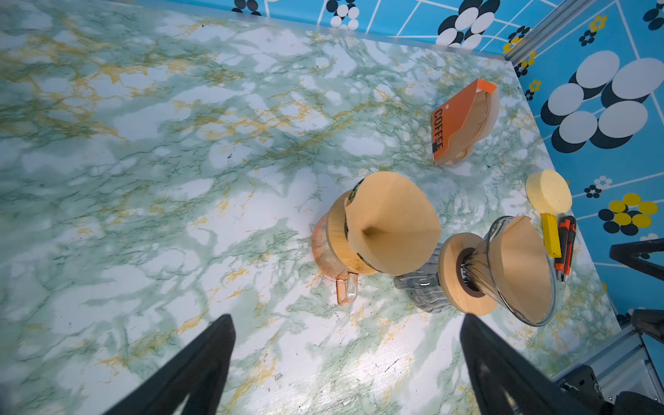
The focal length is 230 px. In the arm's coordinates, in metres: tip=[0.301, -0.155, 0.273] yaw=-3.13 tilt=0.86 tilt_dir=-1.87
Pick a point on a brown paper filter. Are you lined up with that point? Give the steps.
Brown paper filter: pixel (393, 223)
Going straight down, the gripper lands at: (281, 295)
Error right in the picture ≈ 0.110 m
Error up in the picture ≈ 0.076 m
Picture right, in the arm's axes = (cos(yaw), sin(yaw)) = (cos(-3.13), sin(-3.13)) = (-1.000, -0.012)
Picture up, in the arm's axes = (-sin(yaw), cos(yaw)) = (0.012, -1.000)
Move = error right × picture right + error up × picture up = 0.110 × (-1.000, -0.012) + 0.076 × (0.012, -1.000) = (-0.109, -0.077) m
New position = tip + move = (0.301, -0.155) + (-0.109, -0.077) = (0.192, -0.232) m
Distance to move = √((-0.109)² + (-0.077)²) = 0.133 m
Lined up (within 0.02 m)? 0.133 ≥ 0.02, so no
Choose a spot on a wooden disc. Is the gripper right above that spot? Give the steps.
Wooden disc: pixel (469, 300)
Going straight down, the gripper lands at: (281, 295)
Error right in the picture ≈ 0.223 m
Error up in the picture ≈ -0.006 m
Picture right, in the arm's axes = (cos(yaw), sin(yaw)) = (cos(-3.13), sin(-3.13)) = (-1.000, -0.012)
Picture up, in the arm's axes = (-sin(yaw), cos(yaw)) = (0.012, -1.000)
Move = error right × picture right + error up × picture up = 0.223 × (-1.000, -0.012) + (-0.006) × (0.012, -1.000) = (-0.223, 0.003) m
New position = tip + move = (0.301, -0.155) + (-0.223, 0.003) = (0.078, -0.152) m
Distance to move = √((-0.223)² + 0.003²) = 0.223 m
Lined up (within 0.02 m)? 0.223 ≥ 0.02, so no
